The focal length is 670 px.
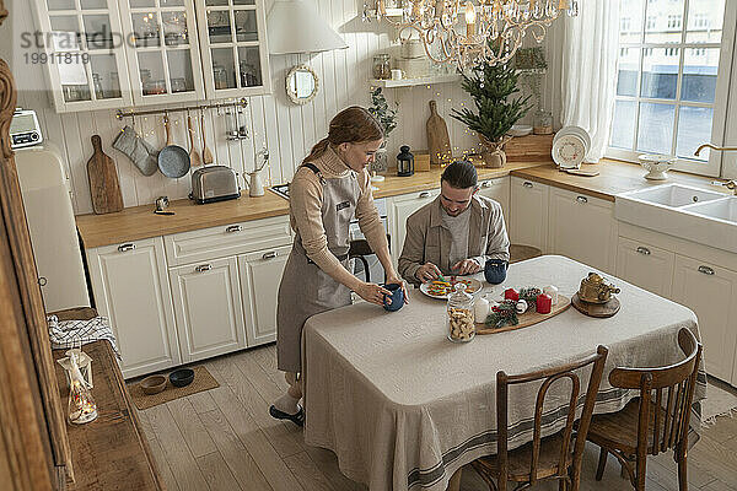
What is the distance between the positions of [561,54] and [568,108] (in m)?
0.40

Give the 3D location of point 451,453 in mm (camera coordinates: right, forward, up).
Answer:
(264, 2115, -662)

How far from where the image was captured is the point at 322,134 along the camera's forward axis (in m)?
4.58

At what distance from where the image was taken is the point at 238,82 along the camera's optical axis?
12.8ft

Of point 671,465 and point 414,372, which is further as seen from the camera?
point 671,465

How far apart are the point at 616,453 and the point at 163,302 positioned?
8.08 ft

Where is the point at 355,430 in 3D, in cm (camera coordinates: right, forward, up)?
(-4, 229, -64)

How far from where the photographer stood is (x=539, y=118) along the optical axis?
16.2 feet

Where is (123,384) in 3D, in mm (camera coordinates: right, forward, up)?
(-780, 2119, -444)

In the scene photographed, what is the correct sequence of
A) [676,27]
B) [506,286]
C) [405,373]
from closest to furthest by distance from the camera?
[405,373], [506,286], [676,27]

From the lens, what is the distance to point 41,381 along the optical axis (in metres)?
1.24

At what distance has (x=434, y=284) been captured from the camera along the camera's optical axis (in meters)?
2.81

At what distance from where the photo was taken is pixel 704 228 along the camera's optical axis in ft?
10.9

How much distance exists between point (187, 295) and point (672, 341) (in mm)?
2514

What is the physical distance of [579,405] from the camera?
7.58ft

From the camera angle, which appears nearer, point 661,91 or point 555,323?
point 555,323

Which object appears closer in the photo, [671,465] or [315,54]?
[671,465]

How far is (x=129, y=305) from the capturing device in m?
3.62

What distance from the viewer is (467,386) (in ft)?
6.84

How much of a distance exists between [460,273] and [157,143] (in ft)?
7.12

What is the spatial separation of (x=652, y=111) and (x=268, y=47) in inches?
102

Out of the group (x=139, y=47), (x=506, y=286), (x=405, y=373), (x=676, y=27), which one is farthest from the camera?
(x=676, y=27)

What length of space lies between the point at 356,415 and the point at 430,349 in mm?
341
